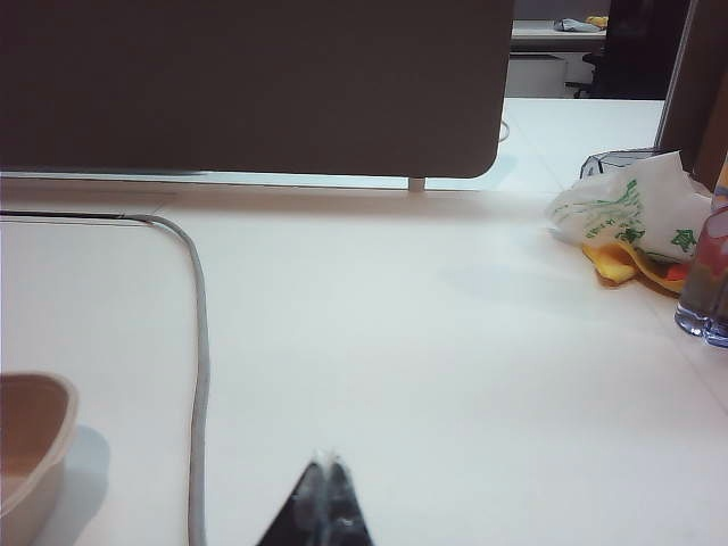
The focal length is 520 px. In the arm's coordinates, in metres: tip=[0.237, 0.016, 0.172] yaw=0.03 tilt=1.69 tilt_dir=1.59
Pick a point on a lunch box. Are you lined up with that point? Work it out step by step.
Lunch box: at (32, 451)
Where the gripper would land if lowered vertically: below the image
Gap right in the image: about -0.191 m
Gap up in the image: about 0.149 m
Image right, in the arm's axes = (cos(yaw), sin(yaw)) = (cos(0.03), sin(0.03)) = (1.000, 0.030)
Image up, in the arm's axes = (-sin(yaw), cos(yaw)) = (-0.030, 1.000)
Move = gap right * image right + gap up * image up = -0.191 * (1.000, 0.030) + 0.149 * (-0.030, 1.000) = (-0.195, 0.143) m
Goal = tip + move = (0.237, 0.016) + (-0.195, 0.143) = (0.042, 0.159) m
Length of the move = sqrt((-0.195)^2 + 0.143^2) = 0.242 m
Lined up (within 0.02 m)? 0.242 >= 0.02, so no
